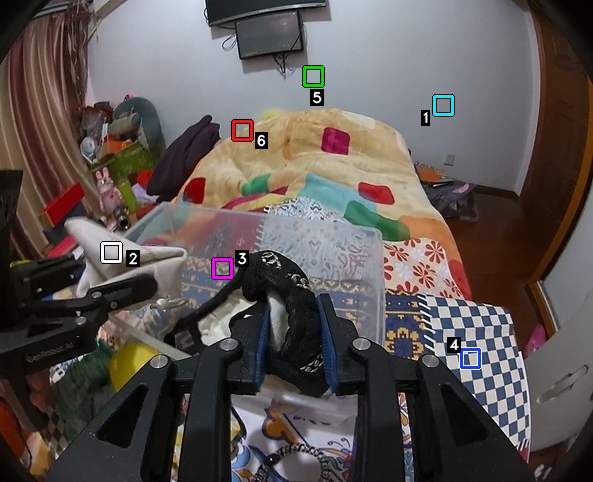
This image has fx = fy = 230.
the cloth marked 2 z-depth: 12cm
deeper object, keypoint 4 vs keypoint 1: keypoint 1
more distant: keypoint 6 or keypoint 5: keypoint 5
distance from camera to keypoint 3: 27cm
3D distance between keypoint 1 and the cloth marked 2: 179cm
